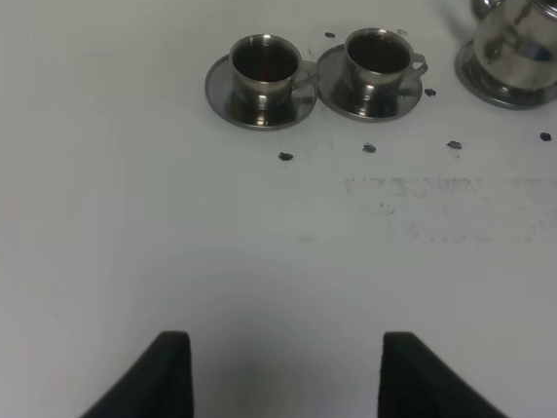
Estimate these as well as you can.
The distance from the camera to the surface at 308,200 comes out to 440mm.
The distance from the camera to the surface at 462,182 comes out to 457mm.
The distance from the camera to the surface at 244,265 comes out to 405mm.
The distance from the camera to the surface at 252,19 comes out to 553mm.
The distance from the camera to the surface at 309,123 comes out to 484mm.
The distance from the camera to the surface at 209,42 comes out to 529mm.
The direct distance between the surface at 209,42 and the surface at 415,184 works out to 224mm.
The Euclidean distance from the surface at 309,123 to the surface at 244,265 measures 143mm.
